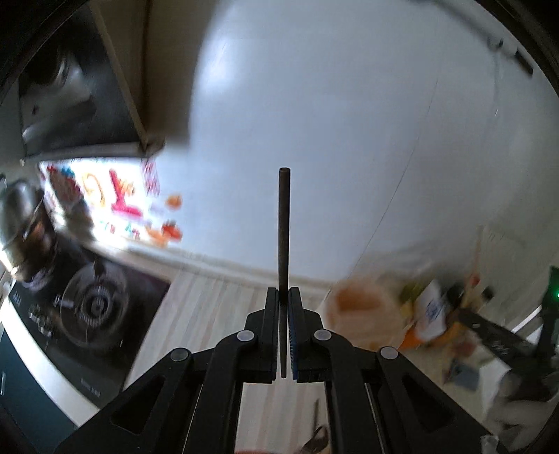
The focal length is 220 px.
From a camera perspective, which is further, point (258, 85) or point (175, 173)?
point (175, 173)

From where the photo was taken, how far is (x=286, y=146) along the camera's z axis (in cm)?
30.9

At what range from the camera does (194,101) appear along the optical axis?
0.270 metres

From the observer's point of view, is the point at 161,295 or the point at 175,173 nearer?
the point at 175,173

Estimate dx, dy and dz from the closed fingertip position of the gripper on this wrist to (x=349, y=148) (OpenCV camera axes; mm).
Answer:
(103, -170, 164)

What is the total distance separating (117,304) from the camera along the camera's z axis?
1.280 feet

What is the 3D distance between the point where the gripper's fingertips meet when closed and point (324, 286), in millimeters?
421

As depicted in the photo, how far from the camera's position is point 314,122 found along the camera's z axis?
0.908 ft

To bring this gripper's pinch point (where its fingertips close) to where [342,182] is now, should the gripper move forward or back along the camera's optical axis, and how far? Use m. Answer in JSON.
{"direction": "forward", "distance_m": 0.205}

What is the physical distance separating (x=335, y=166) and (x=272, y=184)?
111 millimetres

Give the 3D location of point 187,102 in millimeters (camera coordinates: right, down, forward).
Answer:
(-152, -218, 271)

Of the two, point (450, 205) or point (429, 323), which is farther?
point (429, 323)

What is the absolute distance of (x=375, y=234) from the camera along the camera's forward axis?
0.397 meters

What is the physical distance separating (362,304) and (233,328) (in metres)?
0.293

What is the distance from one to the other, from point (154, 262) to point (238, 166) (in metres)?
0.406

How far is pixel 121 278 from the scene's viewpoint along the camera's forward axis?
0.430m

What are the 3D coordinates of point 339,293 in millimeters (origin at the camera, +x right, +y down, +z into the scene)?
(91, 89, 325)

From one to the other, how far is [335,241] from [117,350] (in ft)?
1.841

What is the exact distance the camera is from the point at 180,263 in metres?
0.542

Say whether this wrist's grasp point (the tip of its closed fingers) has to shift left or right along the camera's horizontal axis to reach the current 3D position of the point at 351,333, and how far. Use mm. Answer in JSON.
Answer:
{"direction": "right", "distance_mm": 99}

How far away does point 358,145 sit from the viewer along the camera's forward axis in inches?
11.37

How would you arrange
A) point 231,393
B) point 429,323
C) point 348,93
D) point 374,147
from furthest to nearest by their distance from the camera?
point 429,323 > point 374,147 > point 348,93 > point 231,393

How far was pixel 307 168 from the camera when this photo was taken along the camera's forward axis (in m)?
0.330

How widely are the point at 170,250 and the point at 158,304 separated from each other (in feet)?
0.510

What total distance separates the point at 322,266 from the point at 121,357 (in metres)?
0.528

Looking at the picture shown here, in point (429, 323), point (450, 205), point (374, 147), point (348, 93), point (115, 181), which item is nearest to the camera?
point (348, 93)

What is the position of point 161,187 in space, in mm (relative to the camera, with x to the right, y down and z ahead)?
(-257, -107, 396)
